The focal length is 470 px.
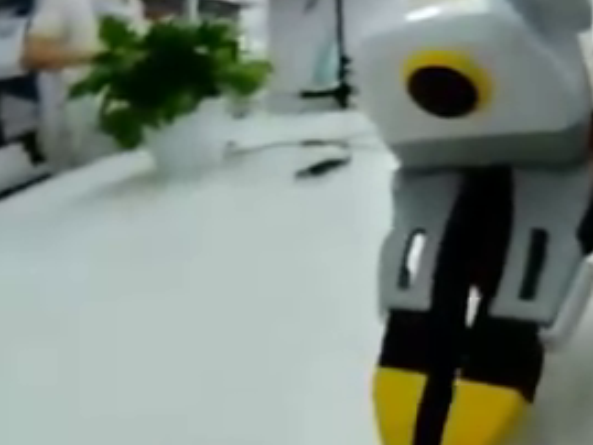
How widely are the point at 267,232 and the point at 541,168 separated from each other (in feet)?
1.03

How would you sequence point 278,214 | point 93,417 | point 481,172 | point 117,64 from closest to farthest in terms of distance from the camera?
point 481,172 → point 93,417 → point 278,214 → point 117,64

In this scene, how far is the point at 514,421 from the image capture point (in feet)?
0.40

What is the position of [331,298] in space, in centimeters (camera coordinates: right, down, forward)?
(2.2, 4.8, 29.4)

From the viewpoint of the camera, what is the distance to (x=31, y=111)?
254.2 cm

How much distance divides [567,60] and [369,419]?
0.16 m

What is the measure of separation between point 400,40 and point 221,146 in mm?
758

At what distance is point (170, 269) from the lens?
1.238 feet

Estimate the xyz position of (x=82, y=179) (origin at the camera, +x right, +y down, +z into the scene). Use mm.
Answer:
(-494, -115, 1003)

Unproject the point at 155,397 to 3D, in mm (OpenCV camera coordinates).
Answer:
(-73, 83, 215)

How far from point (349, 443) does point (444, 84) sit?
0.14 metres

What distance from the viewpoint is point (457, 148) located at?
15.9 cm

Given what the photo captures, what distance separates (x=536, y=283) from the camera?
133 mm

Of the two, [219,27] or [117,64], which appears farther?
[219,27]

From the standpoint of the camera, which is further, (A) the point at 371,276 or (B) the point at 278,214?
(B) the point at 278,214

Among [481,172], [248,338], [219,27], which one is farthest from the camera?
[219,27]

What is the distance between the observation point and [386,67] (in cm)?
13.9

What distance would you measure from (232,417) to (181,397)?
3.4 centimetres

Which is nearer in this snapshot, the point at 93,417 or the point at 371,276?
the point at 93,417

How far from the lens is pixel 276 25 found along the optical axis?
200.79 inches

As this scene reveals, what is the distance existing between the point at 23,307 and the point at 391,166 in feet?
1.75

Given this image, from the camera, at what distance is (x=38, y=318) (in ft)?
1.06

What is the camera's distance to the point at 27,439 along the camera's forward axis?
189 millimetres
